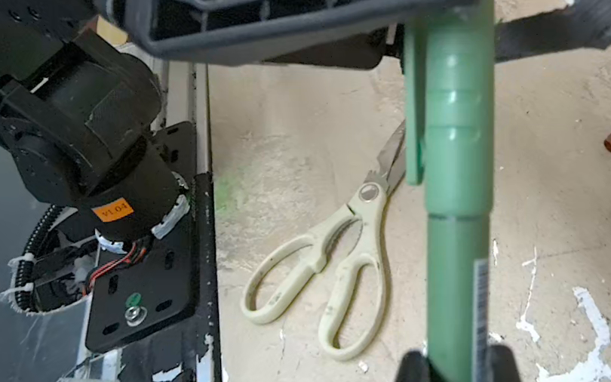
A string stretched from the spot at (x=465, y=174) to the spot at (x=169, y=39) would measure 6.6 cm.
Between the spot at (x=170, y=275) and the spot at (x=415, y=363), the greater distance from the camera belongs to the spot at (x=170, y=275).
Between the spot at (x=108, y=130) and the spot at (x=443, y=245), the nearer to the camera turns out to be the spot at (x=443, y=245).
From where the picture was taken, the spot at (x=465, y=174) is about 8.6 cm away.
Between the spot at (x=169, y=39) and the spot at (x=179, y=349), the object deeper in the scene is the spot at (x=179, y=349).
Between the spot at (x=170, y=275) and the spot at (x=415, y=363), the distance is 34.8 cm.
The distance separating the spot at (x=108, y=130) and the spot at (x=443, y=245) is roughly 31.8 cm.
